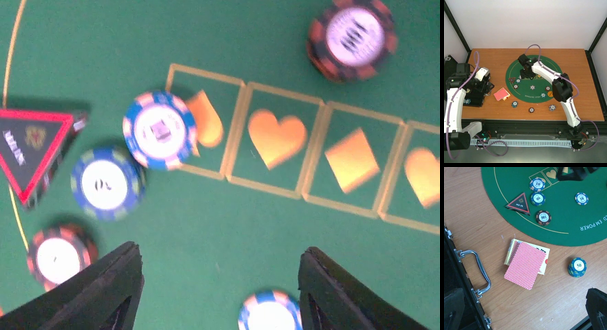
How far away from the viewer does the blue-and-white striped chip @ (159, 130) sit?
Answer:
14.5cm
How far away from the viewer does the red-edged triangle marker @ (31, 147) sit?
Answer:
15.1cm
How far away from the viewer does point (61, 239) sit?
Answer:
15.8cm
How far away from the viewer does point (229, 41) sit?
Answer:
14.7cm
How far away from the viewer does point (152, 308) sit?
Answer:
17.0cm
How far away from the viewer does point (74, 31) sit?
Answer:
15.2cm
